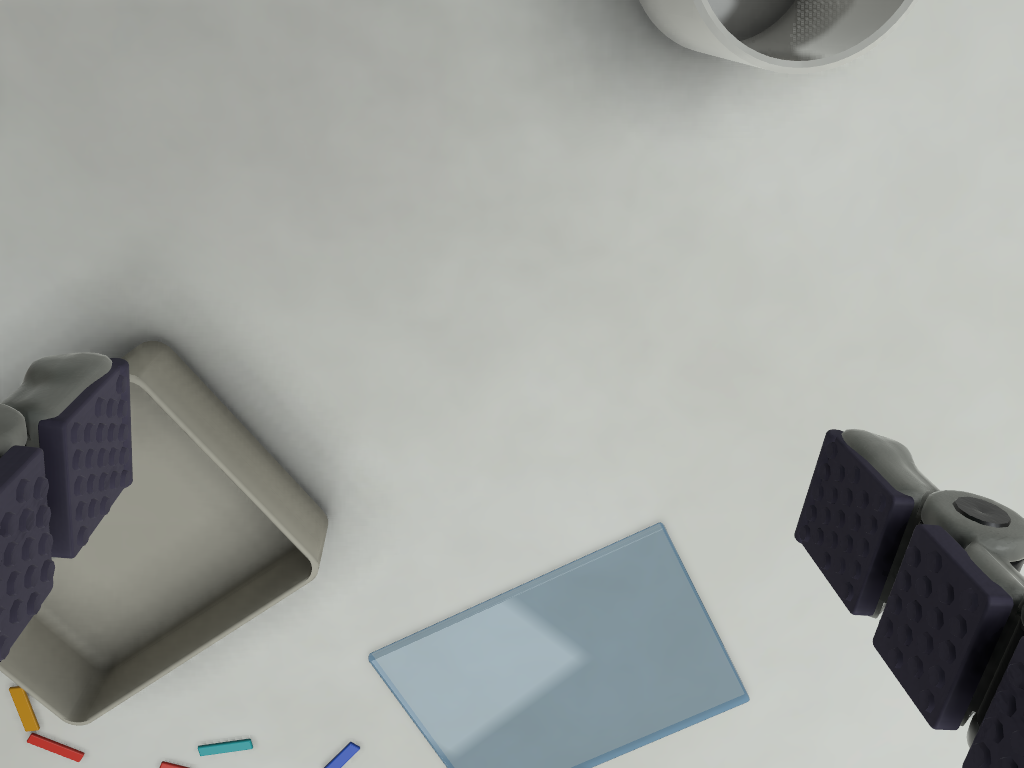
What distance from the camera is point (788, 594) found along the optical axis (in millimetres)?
493

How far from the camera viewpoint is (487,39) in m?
0.365

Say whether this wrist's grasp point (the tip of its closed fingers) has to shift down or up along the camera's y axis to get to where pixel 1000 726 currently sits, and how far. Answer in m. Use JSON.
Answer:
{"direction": "down", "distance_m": 0.029}

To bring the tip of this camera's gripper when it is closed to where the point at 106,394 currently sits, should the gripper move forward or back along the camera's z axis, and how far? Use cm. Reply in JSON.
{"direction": "back", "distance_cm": 1.9}

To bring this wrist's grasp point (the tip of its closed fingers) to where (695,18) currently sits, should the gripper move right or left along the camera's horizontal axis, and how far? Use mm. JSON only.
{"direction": "right", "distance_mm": 65}

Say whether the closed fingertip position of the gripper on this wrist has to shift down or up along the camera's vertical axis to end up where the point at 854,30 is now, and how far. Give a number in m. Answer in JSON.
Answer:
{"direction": "up", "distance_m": 0.133}

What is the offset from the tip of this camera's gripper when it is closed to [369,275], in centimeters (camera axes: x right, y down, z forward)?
(-6.1, -6.2, 25.2)

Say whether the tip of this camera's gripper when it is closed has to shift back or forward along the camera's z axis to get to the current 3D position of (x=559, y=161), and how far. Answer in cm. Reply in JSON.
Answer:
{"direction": "forward", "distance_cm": 23.8}

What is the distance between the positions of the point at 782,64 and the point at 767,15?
9.4cm

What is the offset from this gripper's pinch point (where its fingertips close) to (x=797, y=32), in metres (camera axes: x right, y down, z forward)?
(0.115, -0.147, 0.187)

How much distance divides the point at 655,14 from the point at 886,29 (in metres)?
0.094

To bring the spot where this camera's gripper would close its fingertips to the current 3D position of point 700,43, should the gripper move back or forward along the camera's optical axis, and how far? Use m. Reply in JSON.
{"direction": "forward", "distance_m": 0.166}

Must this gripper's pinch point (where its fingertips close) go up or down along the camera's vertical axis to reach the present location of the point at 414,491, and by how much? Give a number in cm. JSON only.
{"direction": "down", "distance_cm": 4.4}

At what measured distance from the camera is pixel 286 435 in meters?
0.430

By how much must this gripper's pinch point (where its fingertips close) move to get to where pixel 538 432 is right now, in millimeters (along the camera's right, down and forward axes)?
(18, 13, 291)

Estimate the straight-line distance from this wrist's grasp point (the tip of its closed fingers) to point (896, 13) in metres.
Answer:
0.228

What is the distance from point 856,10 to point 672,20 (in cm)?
6.4

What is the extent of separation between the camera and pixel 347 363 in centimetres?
41.7

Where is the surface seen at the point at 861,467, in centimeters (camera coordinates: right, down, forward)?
(5.6, 1.3, 14.0)

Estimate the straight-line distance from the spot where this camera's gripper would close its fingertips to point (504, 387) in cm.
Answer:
28.0
